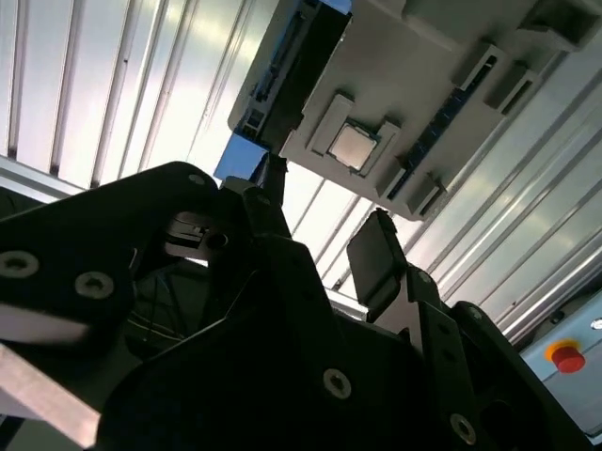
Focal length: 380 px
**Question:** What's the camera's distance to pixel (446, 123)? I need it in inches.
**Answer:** around 11.7 in

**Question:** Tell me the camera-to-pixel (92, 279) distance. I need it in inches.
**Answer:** around 2.6 in

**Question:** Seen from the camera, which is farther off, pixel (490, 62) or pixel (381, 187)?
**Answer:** pixel (381, 187)

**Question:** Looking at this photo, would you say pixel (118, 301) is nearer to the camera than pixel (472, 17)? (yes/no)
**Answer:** yes

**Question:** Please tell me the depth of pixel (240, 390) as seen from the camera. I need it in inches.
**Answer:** around 2.5 in

